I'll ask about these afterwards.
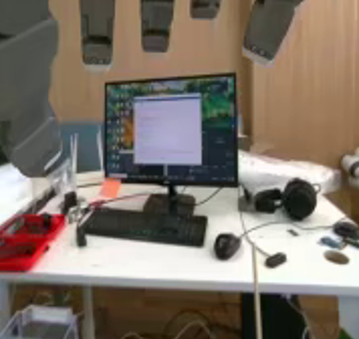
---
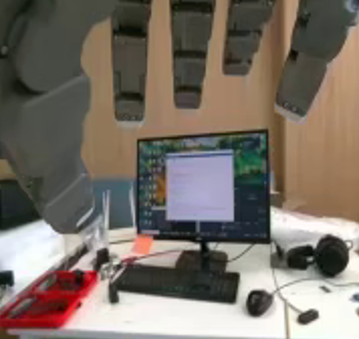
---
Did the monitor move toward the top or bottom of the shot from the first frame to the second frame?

bottom

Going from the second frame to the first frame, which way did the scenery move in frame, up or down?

up

